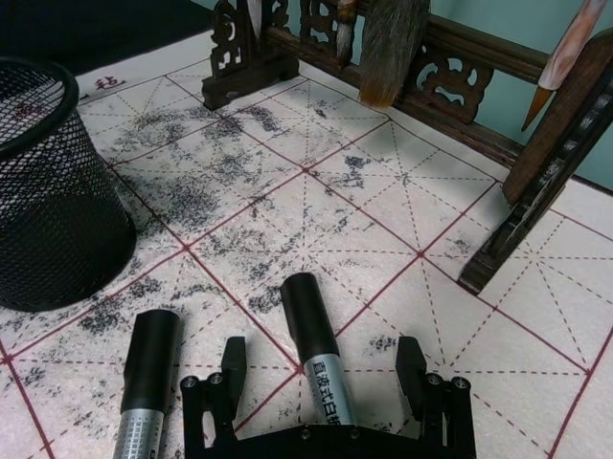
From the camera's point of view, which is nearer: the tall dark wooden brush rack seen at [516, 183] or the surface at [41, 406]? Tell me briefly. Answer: Looks like the surface at [41, 406].
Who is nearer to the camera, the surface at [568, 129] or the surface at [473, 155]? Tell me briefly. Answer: The surface at [568, 129] is in front.
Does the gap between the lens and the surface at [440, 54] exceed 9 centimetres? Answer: Yep
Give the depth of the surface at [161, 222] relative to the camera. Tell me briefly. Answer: The surface at [161, 222] sits about 24.0 centimetres away.
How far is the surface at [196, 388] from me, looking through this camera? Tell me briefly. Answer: It's about 13.9 centimetres away.
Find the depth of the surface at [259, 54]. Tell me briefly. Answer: Roughly 32.3 centimetres from the viewpoint.
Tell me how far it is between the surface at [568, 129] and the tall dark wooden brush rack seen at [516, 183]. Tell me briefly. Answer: About 4.1 centimetres, straight-line.
